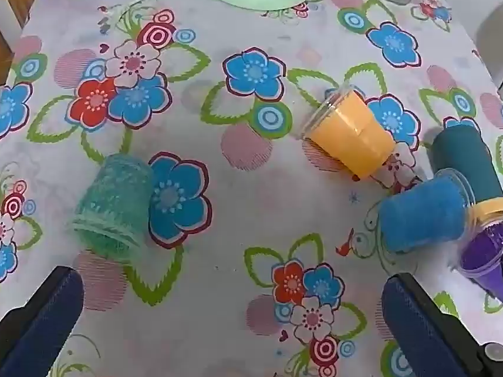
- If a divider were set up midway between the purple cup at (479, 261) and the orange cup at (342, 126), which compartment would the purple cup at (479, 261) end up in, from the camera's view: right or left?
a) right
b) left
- a
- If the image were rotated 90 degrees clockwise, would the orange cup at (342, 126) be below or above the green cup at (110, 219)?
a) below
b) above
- a
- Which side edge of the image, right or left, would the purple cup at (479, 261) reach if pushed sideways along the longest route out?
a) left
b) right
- a
